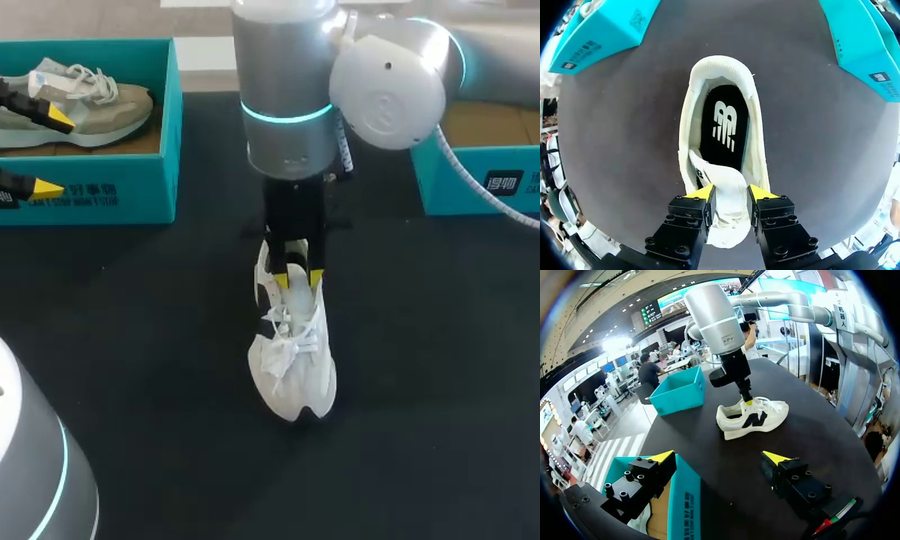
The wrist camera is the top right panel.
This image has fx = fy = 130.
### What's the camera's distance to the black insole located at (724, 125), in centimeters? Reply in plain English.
The black insole located at (724, 125) is at a depth of 15.9 cm.

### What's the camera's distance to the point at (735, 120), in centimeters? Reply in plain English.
The point at (735, 120) is at a depth of 15.3 cm.

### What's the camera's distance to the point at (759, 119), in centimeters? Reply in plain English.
The point at (759, 119) is at a depth of 10.7 cm.

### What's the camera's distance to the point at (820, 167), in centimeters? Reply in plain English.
The point at (820, 167) is at a depth of 20.3 cm.

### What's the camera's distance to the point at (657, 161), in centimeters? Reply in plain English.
The point at (657, 161) is at a depth of 21.3 cm.

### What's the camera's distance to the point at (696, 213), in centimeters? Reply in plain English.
The point at (696, 213) is at a depth of 7.4 cm.

